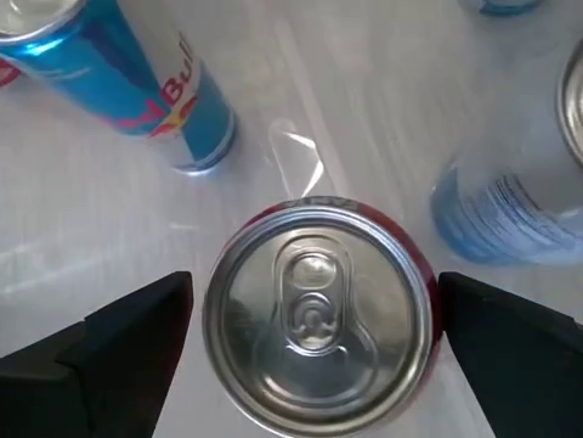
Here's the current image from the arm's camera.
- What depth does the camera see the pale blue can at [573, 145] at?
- Roughly 9.5 cm.
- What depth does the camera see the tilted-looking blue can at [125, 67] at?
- Roughly 12.9 cm.
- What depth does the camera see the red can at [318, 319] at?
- Roughly 9.2 cm.
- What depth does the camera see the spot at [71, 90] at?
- Roughly 13.2 cm.
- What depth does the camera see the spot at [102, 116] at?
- Roughly 15.2 cm.
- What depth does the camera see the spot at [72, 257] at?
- Roughly 23.9 cm.
